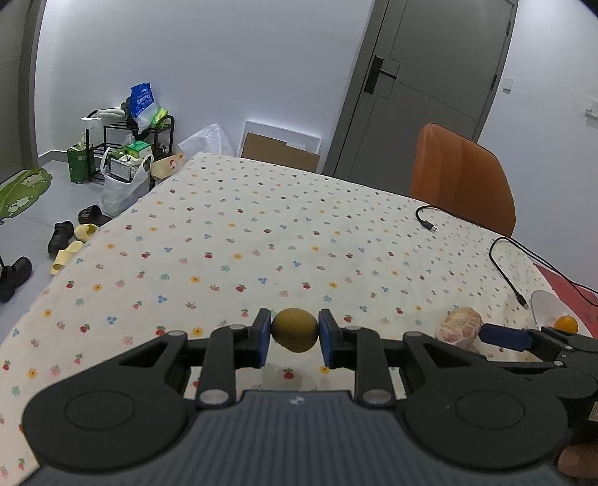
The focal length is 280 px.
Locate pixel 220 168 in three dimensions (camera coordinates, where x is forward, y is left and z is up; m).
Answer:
(0.400, 0.114, 0.125)

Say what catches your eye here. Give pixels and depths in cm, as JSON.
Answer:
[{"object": "table", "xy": [261, 232], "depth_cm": 29.0}]

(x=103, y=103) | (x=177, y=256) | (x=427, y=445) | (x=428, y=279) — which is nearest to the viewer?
(x=427, y=445)

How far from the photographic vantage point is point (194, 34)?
1204mm

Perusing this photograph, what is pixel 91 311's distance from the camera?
0.519 ft

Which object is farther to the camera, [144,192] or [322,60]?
[144,192]

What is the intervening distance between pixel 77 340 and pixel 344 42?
5.535 feet

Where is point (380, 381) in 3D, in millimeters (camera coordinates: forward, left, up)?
(67, -23, -35)

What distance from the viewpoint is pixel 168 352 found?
7.9cm

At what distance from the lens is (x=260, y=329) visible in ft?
0.37

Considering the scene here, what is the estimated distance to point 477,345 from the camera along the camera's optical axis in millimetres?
223

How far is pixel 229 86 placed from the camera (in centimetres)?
140.7

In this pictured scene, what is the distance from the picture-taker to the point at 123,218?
9.79 inches

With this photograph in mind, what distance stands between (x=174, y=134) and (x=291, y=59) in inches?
34.53

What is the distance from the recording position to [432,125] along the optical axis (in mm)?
545

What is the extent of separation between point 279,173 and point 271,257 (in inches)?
8.42

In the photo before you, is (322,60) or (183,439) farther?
(322,60)

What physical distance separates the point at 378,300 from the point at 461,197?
59.0 cm
